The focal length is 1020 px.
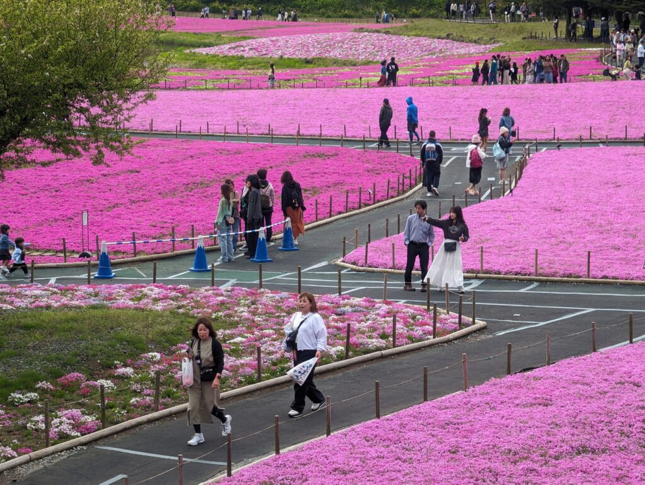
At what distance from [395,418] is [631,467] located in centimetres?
355

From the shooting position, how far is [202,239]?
29594 mm

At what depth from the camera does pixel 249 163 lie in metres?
45.9

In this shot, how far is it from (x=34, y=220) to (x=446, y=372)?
23.3 meters

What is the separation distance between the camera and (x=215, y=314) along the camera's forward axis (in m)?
22.3

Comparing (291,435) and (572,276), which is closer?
(291,435)

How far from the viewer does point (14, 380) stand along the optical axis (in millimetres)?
17500

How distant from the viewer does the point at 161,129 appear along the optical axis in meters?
58.4

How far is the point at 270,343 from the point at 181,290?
5.11 metres

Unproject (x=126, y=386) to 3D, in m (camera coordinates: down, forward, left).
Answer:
(2.51, 17.70, 3.40)

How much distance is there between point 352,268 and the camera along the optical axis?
28562 mm

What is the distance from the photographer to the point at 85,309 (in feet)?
73.2

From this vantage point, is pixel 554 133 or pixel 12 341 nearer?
pixel 12 341

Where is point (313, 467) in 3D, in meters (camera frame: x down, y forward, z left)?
(2.92, 13.24, 0.12)

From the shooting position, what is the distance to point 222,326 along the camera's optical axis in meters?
21.5

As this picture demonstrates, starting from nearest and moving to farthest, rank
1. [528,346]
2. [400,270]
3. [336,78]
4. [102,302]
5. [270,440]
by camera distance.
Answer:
[270,440]
[528,346]
[102,302]
[400,270]
[336,78]

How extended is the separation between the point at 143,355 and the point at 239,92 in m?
51.9

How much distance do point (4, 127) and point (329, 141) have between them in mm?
34092

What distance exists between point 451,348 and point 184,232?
16450mm

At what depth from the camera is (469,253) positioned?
2902cm

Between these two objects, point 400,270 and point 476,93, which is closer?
point 400,270

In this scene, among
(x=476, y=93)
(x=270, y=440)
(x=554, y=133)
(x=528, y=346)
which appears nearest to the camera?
(x=270, y=440)

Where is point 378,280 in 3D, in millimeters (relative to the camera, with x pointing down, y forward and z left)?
(1003, 27016, -1479)
